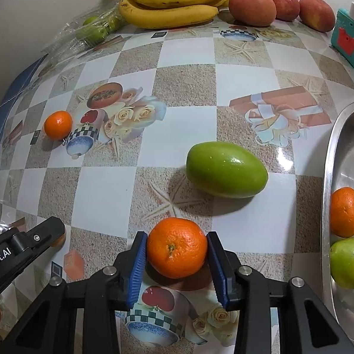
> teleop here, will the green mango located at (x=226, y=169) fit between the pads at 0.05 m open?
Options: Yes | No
Yes
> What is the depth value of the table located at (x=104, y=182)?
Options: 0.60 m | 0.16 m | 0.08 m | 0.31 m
0.16 m
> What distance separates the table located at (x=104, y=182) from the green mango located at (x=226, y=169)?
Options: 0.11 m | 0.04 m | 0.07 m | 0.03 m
0.11 m
